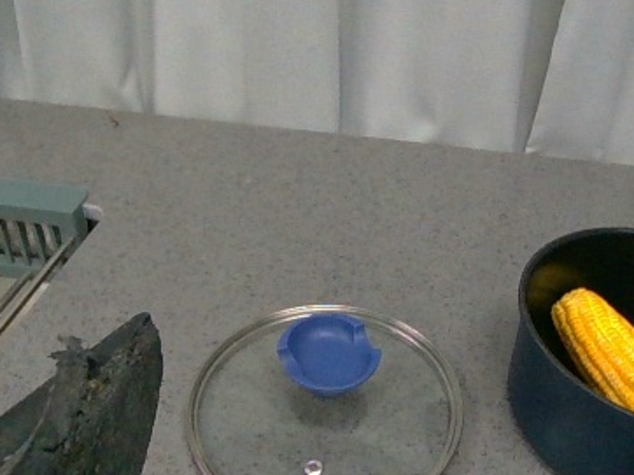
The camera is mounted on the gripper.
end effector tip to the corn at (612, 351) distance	34 cm
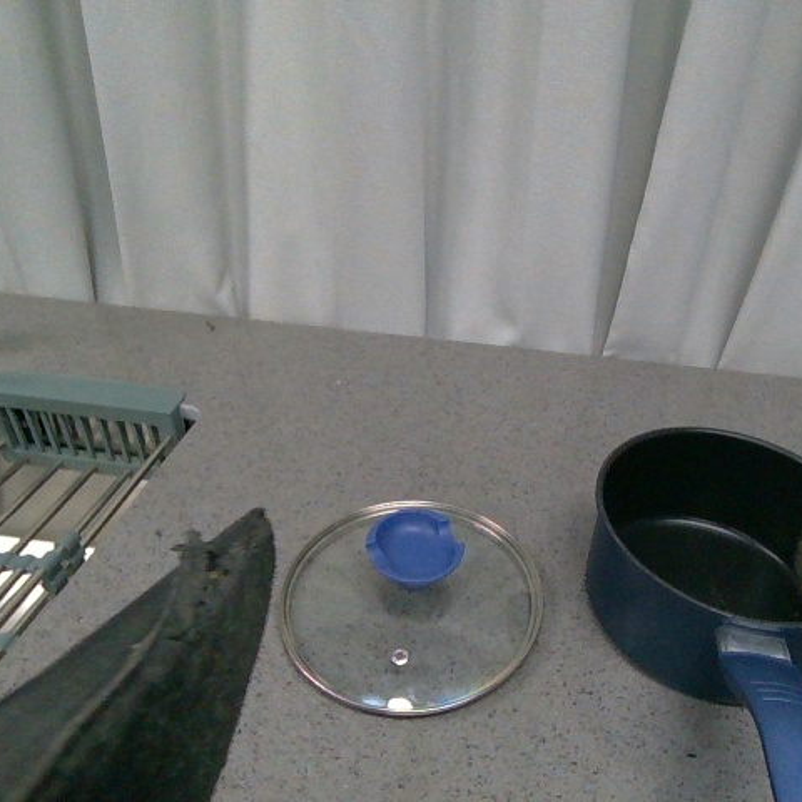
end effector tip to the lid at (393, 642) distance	33 cm
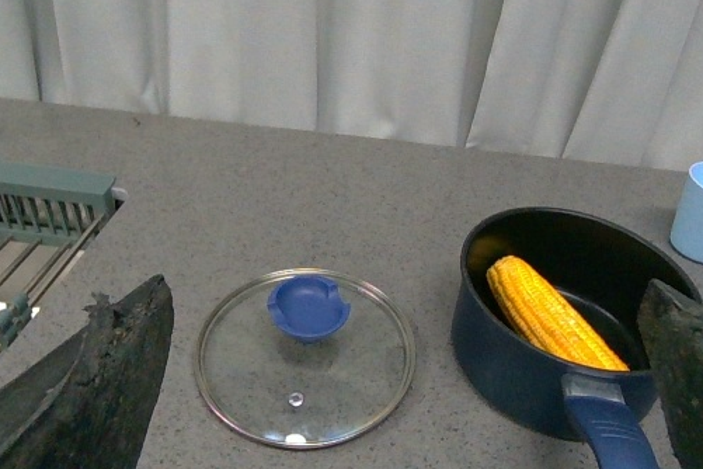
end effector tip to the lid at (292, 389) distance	33 cm
